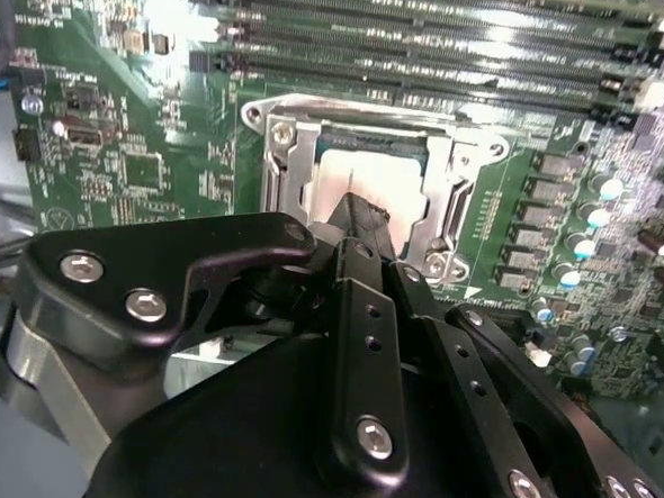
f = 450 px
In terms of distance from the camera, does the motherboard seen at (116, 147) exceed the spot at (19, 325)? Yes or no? Yes.
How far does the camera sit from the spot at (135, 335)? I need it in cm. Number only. 6.7
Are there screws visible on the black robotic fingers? Yes, there are silver screws on the black fingers.
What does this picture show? A black, multi-fingered robotic gripper reaches over a green circuit board with a processor in a metal socket frame and long black memory slots.
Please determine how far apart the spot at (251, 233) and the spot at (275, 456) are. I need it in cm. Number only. 5.5
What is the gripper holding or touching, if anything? Possibly the processor under its fingertips; contact isn't clear.
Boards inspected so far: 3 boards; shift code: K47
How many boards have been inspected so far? So far, 3 boards have been inspected.
